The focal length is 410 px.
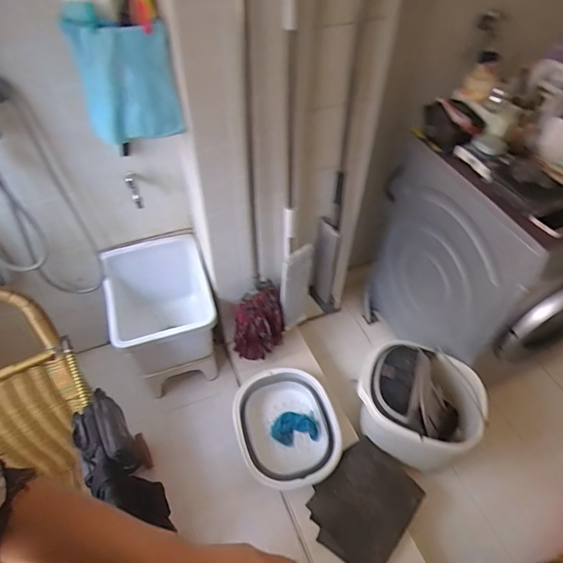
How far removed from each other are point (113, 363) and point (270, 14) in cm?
134.6

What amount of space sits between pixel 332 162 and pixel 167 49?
63.9cm

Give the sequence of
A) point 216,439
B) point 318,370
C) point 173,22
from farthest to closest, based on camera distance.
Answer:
point 318,370 → point 216,439 → point 173,22

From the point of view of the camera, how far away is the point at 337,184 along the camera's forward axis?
1.228 m

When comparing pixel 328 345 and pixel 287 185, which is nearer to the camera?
pixel 287 185

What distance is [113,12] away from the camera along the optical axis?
551mm

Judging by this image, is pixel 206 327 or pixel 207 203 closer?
pixel 207 203

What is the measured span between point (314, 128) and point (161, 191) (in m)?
0.438

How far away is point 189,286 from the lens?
57.58 inches

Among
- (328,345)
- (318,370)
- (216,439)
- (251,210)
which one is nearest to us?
(251,210)

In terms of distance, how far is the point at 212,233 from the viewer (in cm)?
122.0

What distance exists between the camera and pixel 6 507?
360 millimetres

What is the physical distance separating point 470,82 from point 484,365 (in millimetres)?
830

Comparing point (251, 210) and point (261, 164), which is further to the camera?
point (251, 210)

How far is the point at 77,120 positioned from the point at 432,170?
3.243 ft

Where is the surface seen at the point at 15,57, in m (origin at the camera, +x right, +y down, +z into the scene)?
(-0.397, -0.335, 0.619)

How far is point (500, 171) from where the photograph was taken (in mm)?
1054

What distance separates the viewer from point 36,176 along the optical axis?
0.959 meters

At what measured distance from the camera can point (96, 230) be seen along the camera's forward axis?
1.194 m

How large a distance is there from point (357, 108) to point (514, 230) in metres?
0.507

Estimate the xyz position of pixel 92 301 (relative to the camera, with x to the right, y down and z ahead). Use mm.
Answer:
(-620, 64, 1354)

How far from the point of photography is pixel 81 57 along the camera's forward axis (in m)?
0.609

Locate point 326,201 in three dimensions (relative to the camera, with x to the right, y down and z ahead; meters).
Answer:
(0.143, -0.251, 1.305)
